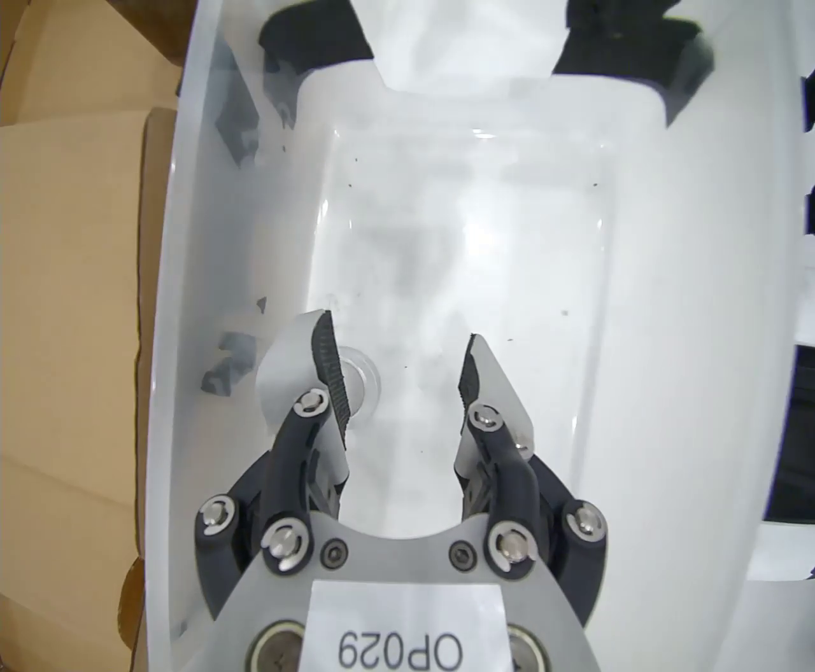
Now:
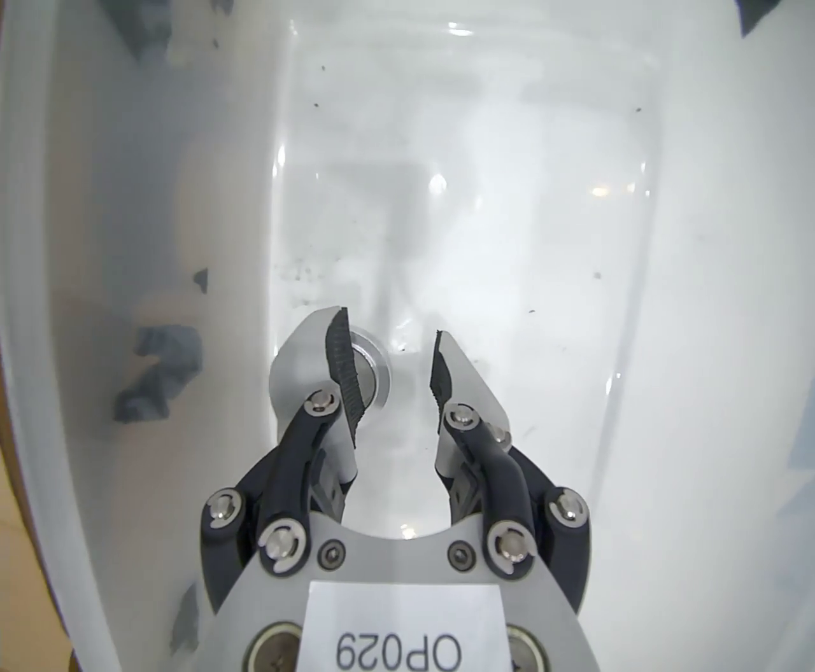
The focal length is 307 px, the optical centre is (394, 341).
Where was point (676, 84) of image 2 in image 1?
[631, 163]
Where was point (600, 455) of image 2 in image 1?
[575, 469]
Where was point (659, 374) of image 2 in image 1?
[626, 399]
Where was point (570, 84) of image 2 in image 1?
[540, 168]
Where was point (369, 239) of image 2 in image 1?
[383, 281]
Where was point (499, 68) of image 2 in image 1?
[485, 158]
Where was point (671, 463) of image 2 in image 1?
[644, 482]
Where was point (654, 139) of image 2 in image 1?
[611, 207]
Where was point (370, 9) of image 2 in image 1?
[391, 118]
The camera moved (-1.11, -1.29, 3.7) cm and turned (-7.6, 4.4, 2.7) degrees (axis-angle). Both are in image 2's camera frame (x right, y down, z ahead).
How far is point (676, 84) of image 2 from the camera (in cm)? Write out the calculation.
Same point in image 1: (631, 163)
Lens distortion: too large to triangulate
Depth by eye ≈ 12.4 cm
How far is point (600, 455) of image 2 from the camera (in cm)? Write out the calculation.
Same point in image 1: (575, 469)
Lens distortion: small
Corrected for the turn = (575, 469) rotated by (7.6, -4.4, -2.7) degrees = (542, 412)
Disparity in x = 542 - 600 = -58 px
Pixels from centre = 542 - 394 = 148 px
Depth = (focal length × move right - pixels from centre × move ahead) / disparity = (307 × (-1.11) - 148 × 3.7) / (-58) = (-340.77 - 547.6) / (-58) = -888.37 / (-58) = 15.3 cm
